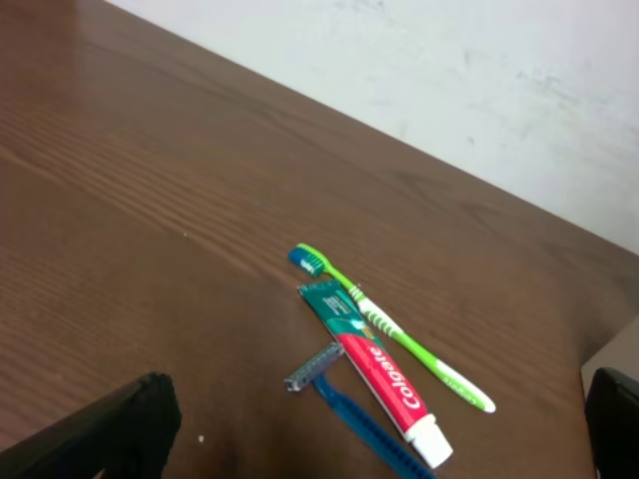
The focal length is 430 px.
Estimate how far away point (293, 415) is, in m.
0.243
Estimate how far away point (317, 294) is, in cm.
30.7
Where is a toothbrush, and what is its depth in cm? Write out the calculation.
Position in the image: (305, 254)
Opposite edges: (294, 247), (495, 408)
Apparent size = sqrt((495 - 294)**2 + (408 - 247)**2) = 258 px
Physical size ~ 18.4 cm
Distance = focal length * physical size / apparent size = 430 * 18.4 / 258 = 30.7 cm
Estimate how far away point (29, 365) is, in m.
0.212
